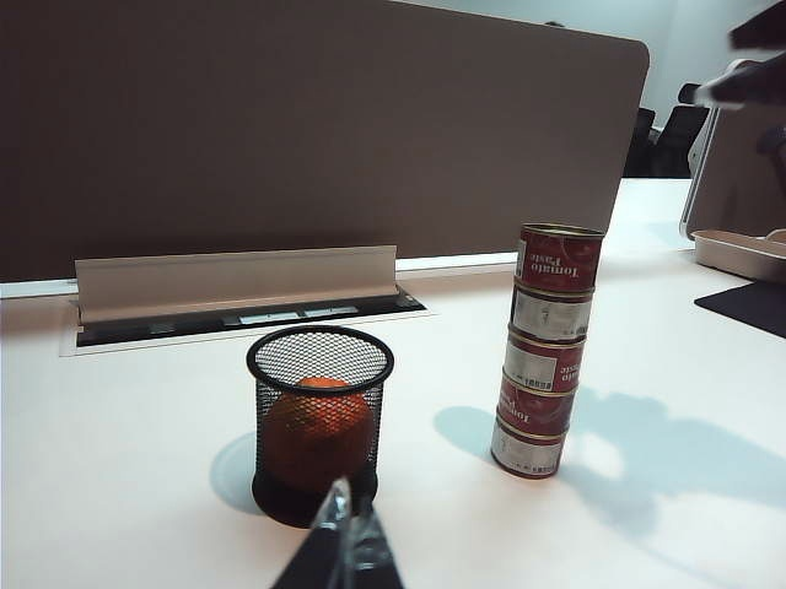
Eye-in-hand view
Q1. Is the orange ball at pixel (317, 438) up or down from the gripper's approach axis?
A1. The gripper should go down.

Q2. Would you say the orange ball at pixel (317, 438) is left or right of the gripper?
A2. Left, no doubt.

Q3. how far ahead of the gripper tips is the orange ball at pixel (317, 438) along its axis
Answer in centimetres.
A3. Roughly 18.0 centimeters.

